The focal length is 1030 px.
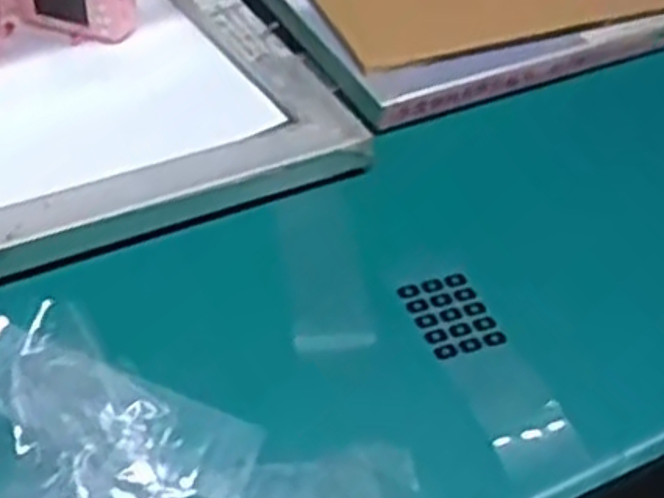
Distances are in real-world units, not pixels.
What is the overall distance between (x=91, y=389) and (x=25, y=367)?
3.1 cm

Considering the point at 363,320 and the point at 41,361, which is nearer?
the point at 41,361

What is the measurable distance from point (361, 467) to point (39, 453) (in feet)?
0.451

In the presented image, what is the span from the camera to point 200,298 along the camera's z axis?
1.757ft

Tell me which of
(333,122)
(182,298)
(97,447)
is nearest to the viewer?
(97,447)

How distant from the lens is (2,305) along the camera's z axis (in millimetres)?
462

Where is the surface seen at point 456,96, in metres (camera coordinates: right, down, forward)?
(0.078, -0.096, 0.649)

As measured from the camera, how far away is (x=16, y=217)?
52.1cm

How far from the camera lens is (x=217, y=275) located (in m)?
0.537

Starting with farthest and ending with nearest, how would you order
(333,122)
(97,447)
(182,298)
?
(333,122), (182,298), (97,447)

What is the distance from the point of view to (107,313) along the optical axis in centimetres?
54.3

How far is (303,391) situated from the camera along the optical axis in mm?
487

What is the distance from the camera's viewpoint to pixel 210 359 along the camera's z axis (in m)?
0.518

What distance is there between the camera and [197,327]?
529 mm

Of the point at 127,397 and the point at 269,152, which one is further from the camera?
the point at 269,152

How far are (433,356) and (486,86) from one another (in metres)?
0.231

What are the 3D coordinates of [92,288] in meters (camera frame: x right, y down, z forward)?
(-0.128, 0.021, 0.547)

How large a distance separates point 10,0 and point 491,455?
443 mm

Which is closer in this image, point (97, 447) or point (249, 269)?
point (97, 447)

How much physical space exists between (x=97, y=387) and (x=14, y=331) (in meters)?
0.045

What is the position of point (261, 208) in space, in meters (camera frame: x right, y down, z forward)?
(-0.039, -0.022, 0.564)

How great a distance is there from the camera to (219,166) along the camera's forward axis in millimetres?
563

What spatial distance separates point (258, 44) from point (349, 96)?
6.6 centimetres
